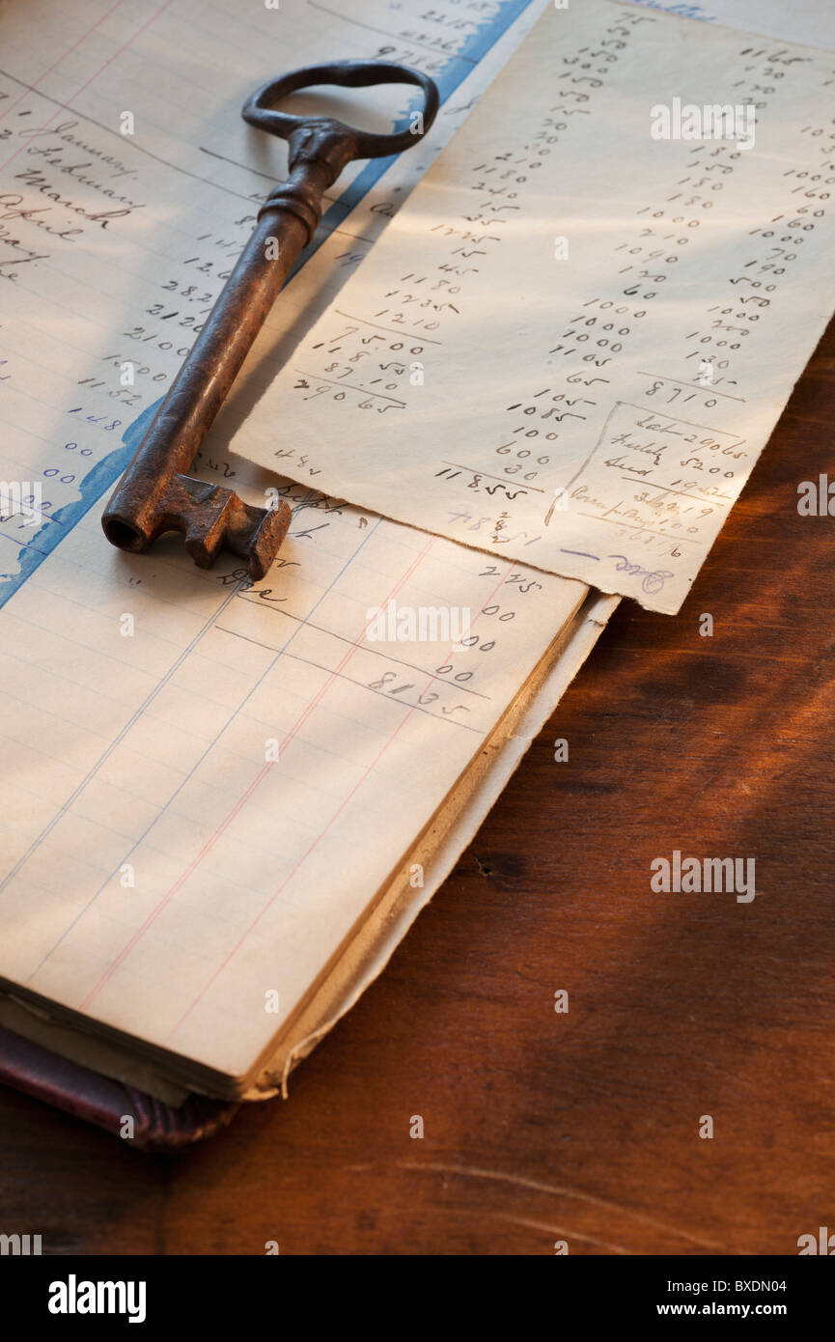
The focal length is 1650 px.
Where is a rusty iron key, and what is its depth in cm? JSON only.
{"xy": [239, 326], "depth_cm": 37.7}
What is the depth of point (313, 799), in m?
0.322
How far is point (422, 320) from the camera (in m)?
0.399
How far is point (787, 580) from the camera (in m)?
0.363
